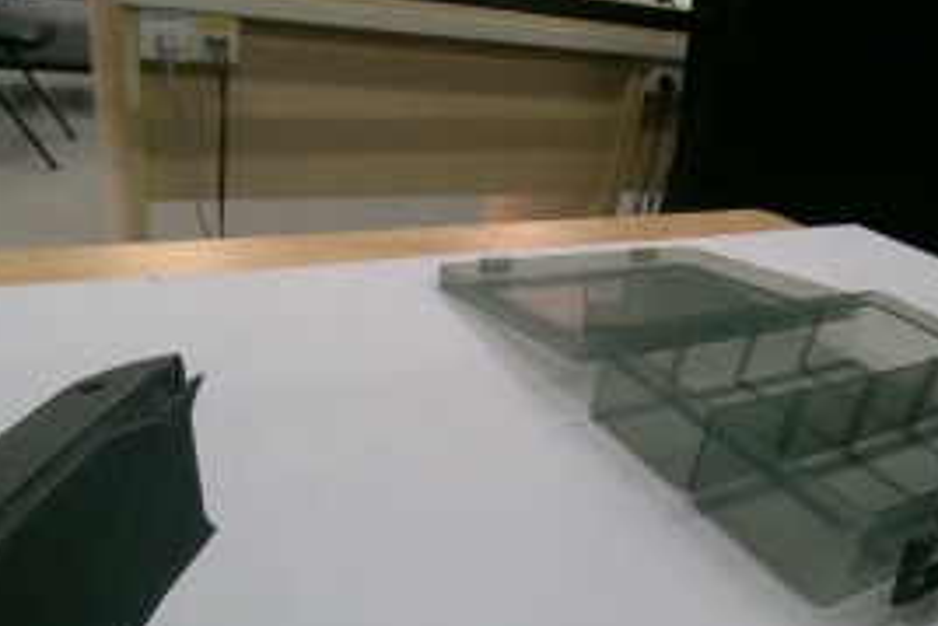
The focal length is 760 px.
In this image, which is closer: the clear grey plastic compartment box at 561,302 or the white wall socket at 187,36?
The clear grey plastic compartment box is the nearer one.
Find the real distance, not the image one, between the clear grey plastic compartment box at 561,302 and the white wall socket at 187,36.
47.7 inches
